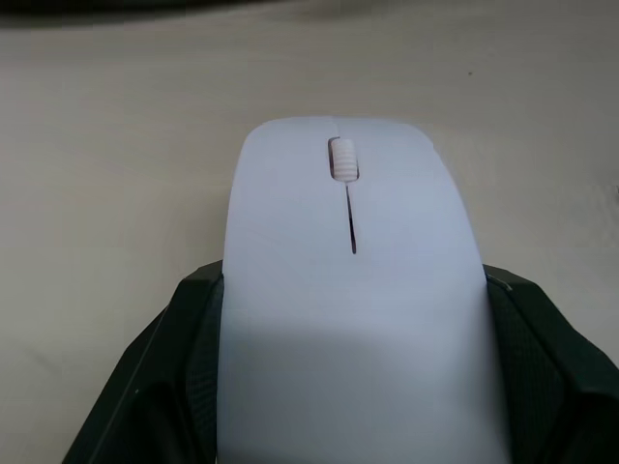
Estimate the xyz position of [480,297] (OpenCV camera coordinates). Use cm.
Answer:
(3.6, 1.4, 8.0)

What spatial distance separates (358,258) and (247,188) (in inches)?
1.29

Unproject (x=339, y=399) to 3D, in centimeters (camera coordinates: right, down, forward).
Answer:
(0.5, 3.1, 6.9)

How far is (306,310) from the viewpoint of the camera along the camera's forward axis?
0.247ft

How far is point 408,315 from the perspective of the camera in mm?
76

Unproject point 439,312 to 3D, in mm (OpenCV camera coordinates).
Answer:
(26, 16, 76)

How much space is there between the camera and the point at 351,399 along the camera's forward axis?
0.07 meters

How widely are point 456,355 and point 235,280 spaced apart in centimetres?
4.6

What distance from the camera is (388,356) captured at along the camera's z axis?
2.82 inches

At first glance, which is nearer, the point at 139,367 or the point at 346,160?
the point at 139,367

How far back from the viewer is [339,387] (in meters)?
0.07

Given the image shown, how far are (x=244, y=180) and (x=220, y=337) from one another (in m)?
0.04

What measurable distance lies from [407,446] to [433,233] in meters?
0.04

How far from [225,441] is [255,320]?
0.02 metres

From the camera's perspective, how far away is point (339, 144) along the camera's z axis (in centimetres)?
10.1

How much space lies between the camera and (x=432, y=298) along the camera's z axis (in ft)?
0.26

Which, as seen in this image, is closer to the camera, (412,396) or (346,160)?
(412,396)

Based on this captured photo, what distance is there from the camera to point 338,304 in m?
0.08

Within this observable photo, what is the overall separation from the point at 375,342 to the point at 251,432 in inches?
1.10

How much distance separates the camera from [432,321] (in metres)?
0.07
